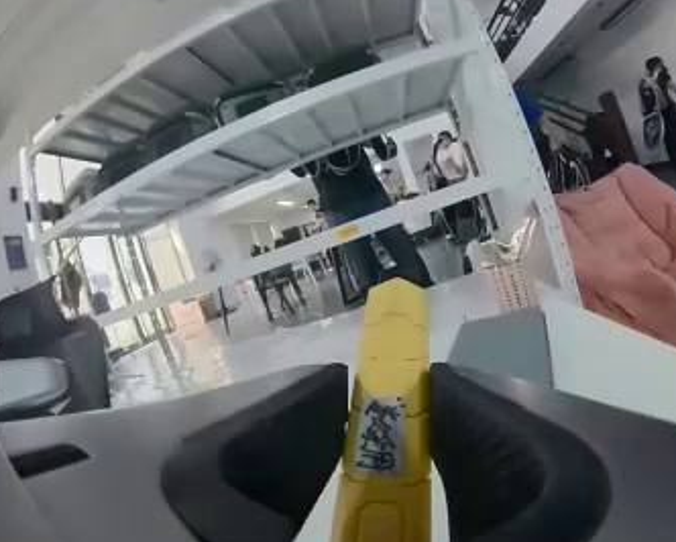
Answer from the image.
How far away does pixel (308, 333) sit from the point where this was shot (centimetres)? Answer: 157.2 centimetres
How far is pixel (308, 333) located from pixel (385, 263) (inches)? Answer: 25.5 inches
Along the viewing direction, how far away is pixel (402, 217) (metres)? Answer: 0.892 metres
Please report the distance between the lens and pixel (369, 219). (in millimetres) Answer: 904 millimetres
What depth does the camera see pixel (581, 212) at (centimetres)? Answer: 113.7 centimetres
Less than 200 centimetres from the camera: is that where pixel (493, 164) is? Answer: yes
